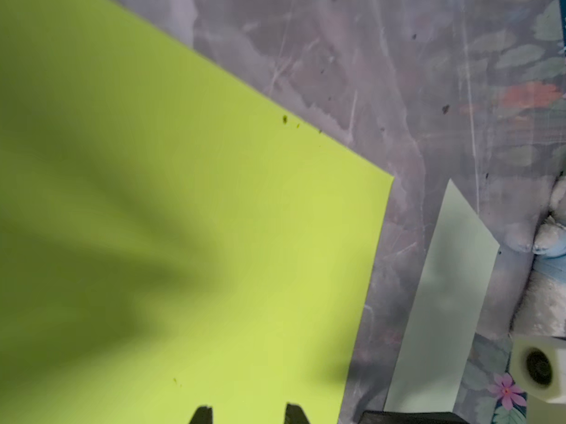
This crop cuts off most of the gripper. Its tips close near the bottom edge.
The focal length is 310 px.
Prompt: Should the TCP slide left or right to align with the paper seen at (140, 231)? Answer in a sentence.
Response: I'm going with left.

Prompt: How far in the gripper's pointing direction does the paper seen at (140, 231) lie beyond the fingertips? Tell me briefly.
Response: 3.5cm.

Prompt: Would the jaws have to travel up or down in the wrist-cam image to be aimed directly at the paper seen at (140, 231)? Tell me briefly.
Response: Looks like up.

